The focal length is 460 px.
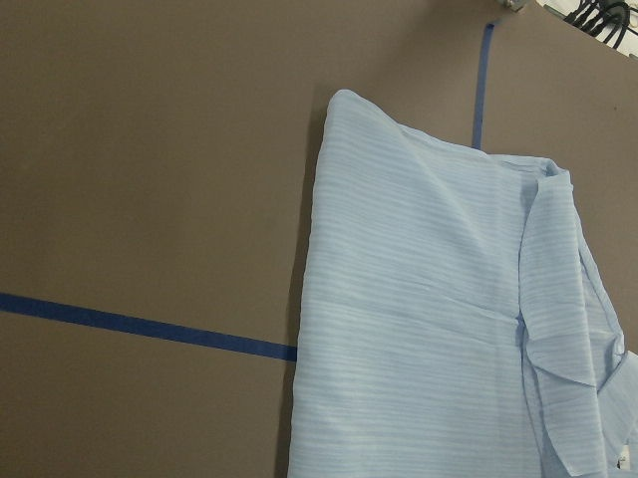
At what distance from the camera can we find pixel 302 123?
358 mm

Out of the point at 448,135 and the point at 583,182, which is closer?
the point at 448,135

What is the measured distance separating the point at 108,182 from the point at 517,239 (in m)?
0.337

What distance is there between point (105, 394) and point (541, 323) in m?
0.345

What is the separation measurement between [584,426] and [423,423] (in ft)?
0.533

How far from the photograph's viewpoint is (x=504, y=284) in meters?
0.400

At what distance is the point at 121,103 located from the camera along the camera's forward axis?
1.009 feet

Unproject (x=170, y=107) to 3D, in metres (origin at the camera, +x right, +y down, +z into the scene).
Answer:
(-0.102, -0.093, 0.320)

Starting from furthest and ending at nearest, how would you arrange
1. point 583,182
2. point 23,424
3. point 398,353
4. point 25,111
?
point 583,182
point 398,353
point 25,111
point 23,424

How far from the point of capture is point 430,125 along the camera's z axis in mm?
406

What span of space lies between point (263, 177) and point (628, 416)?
1.303ft

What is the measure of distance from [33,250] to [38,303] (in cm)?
3.1

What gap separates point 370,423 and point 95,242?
0.723 feet

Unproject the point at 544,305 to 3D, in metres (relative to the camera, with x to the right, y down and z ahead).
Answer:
(0.198, 0.056, 0.407)

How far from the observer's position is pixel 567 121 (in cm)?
47.4

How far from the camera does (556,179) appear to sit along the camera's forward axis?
0.441 m

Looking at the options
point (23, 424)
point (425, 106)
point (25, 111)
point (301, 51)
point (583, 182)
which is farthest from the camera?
point (583, 182)

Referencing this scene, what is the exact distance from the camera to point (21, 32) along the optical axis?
292 mm

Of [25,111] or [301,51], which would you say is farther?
[301,51]

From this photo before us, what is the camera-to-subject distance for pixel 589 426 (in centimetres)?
39.9

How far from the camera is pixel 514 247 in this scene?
414 mm

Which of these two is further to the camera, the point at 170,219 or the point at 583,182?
the point at 583,182

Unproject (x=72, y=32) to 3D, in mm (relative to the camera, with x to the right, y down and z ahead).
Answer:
(-163, -138, 304)
